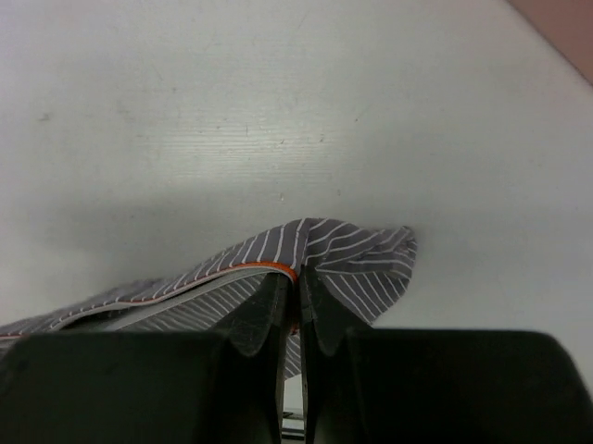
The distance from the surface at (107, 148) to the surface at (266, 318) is 32.9 cm.
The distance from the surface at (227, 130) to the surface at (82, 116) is 14.4 cm.
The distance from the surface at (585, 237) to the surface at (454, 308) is 12.8 cm.
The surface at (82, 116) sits 35.0 cm from the camera.
